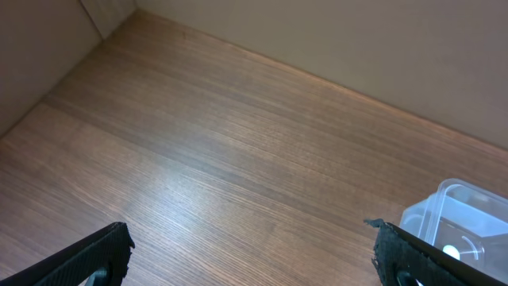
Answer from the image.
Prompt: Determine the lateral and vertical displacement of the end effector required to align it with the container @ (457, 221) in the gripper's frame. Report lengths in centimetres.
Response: Go 28.5 cm to the right and 18.2 cm down.

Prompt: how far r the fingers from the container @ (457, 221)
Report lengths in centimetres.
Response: I'd put it at 39.4 cm.

